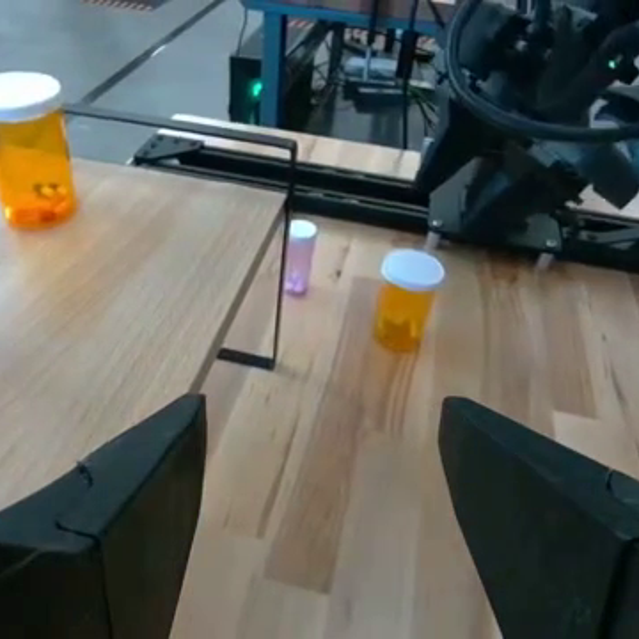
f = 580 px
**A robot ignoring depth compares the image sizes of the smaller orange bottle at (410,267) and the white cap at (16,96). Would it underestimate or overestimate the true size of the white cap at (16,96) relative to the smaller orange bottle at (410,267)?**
overestimate

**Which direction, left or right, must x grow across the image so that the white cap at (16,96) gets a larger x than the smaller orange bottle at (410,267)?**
left

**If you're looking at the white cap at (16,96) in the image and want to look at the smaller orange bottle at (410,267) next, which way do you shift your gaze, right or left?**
right

